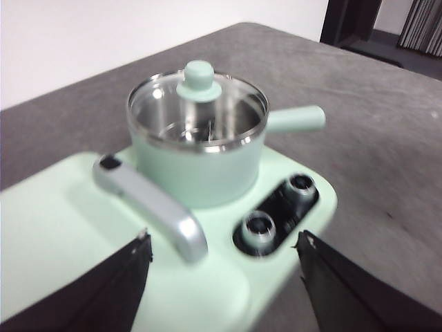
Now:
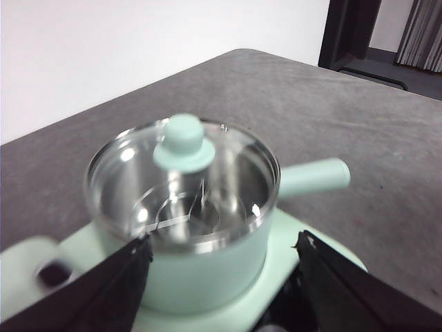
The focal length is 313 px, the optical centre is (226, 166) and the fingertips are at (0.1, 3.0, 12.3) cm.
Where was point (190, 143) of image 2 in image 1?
[204, 80]
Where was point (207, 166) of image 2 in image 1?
[215, 100]
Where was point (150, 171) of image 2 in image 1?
[172, 110]
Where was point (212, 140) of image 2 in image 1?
[220, 83]
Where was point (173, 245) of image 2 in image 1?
[189, 146]
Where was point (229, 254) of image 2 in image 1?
[228, 157]
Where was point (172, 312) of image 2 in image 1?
[186, 205]
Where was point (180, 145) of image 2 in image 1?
[196, 81]
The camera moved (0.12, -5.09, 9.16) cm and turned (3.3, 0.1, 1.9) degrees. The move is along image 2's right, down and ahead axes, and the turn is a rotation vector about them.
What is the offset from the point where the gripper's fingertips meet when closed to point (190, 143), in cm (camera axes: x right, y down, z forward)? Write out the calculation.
Same point in image 1: (204, 80)
Lens distortion: small
Without the rotation = (204, 80) rotated by (-3.3, -0.1, -1.9) degrees = (201, 100)
Parallax in y = 100 - 143 = -43 px
Pixels from centre = 100 - 166 = -66 px
Depth = (focal length × move down - pixels from centre × move ahead) / parallax = (313 × (-5.09) - (-66) × 9.16) / (-43) = (-1593.17 - (-604.56)) / (-43) = -988.61 / (-43) = 23.0 cm
Right of the camera = (x - centre x) × depth / focal length = (190 - 226) × 23.0 / 313 = -2.6 cm
Down from the camera = (y - centre y) × depth / focal length = (143 - 166) × 23.0 / 313 = -1.7 cm
Offset = (right, down, depth) - fingertips = (-2.6, -1.7, 23.0) - (0.1, 3.0, 12.3) = (-2.7, -4.7, 10.7) cm
Between the fingers? no
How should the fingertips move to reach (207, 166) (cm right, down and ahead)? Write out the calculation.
Same point in image 1: (215, 100)
Lens distortion: small
Without the rotation = (215, 100) rotated by (-3.3, -0.1, -1.9) degrees = (213, 119)
Parallax in y = 119 - 166 = -47 px
Pixels from centre = 119 - 166 = -47 px
Depth = (focal length × move down - pixels from centre × move ahead) / parallax = (313 × (-5.09) - (-47) × 9.16) / (-47) = (-1593.17 - (-430.52)) / (-47) = -1162.65 / (-47) = 24.7 cm
Right of the camera = (x - centre x) × depth / focal length = (207 - 226) × 24.7 / 313 = -1.5 cm
Down from the camera = (y - centre y) × depth / focal length = (166 - 166) × 24.7 / 313 = 0.0 cm
Offset = (right, down, depth) - fingertips = (-1.5, 0.0, 24.7) - (0.1, 3.0, 12.3) = (-1.6, -3.0, 12.4) cm
Between the fingers? no
